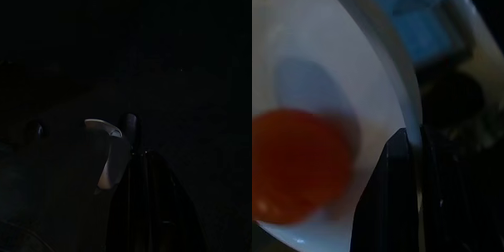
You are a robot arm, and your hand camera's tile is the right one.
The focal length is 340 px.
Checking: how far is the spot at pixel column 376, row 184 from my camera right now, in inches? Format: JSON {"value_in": 3.2}
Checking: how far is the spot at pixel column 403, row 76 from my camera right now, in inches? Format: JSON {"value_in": 3.7}
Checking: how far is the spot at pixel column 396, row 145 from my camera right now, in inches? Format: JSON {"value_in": 3.6}
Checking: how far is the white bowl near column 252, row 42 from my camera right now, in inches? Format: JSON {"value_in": 6.7}
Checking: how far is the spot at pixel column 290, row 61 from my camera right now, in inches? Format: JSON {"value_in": 6.4}
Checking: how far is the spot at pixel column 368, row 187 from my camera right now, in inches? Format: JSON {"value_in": 3.3}
